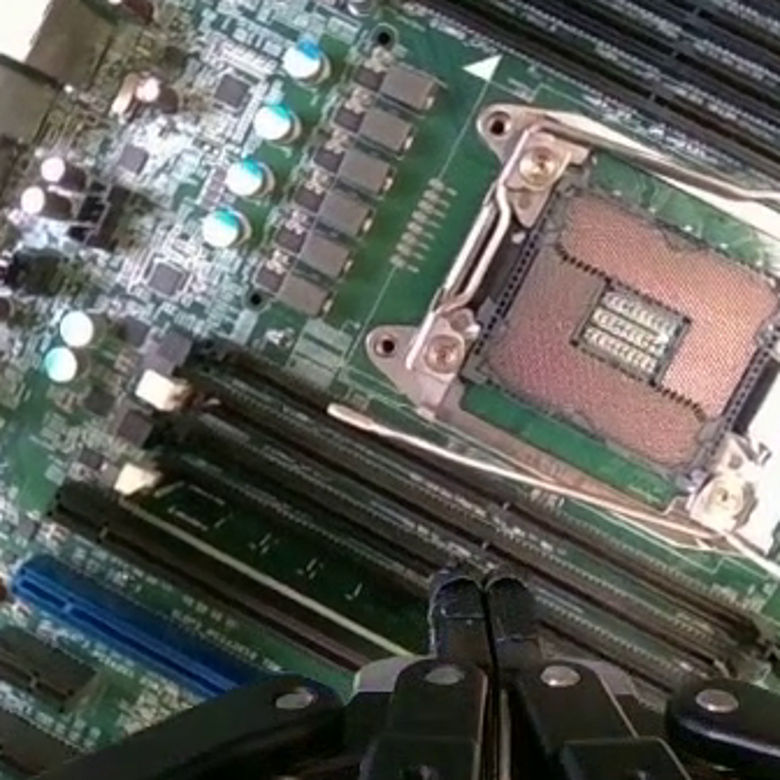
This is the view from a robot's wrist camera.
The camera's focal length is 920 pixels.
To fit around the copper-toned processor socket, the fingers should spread 5.6 centimetres.
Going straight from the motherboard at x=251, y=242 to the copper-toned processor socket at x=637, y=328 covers 9.0 centimetres.
